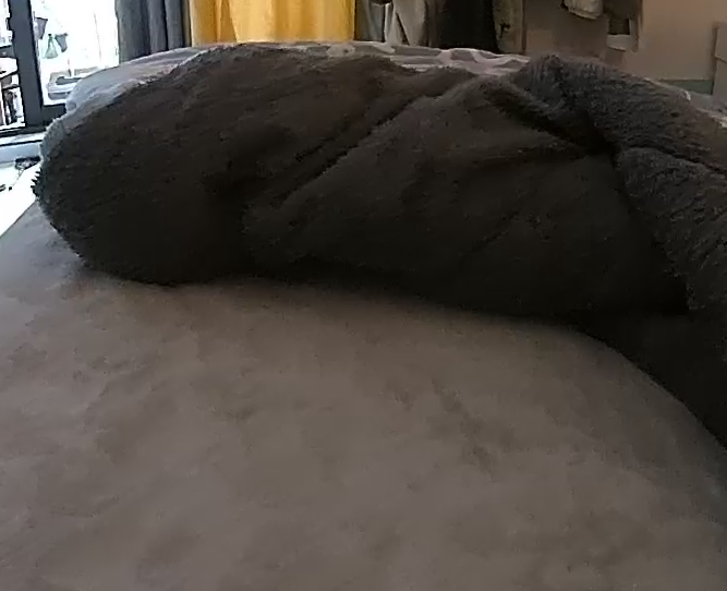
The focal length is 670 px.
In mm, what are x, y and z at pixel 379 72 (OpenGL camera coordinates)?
(16, 151, -438)

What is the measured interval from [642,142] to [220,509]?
0.30 meters

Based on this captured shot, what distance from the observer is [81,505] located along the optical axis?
8.95 inches

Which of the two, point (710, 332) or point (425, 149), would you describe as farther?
point (425, 149)

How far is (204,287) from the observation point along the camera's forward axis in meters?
0.41

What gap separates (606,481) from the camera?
0.29m

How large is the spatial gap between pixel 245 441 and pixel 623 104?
295 millimetres

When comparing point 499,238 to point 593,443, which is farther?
point 499,238

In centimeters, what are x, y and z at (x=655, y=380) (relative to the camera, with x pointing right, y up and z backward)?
(17.7, -4.2, -37.6)

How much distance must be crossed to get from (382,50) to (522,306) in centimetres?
77.6

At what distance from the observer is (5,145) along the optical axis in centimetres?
212.2

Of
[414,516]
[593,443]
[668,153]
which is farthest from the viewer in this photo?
[668,153]

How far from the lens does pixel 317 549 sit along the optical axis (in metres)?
0.23

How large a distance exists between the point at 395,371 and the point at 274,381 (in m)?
0.07

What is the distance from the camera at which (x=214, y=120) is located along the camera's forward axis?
36.1 cm

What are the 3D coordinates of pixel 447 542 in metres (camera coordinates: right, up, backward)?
(0.034, -0.091, -0.239)

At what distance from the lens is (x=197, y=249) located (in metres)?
0.39

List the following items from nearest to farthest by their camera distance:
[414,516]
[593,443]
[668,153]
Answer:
[414,516] < [593,443] < [668,153]

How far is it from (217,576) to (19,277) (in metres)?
0.28

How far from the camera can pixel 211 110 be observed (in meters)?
0.36

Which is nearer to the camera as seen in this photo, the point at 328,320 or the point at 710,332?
the point at 710,332

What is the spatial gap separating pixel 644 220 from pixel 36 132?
2341 mm

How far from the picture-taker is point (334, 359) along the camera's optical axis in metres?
0.35
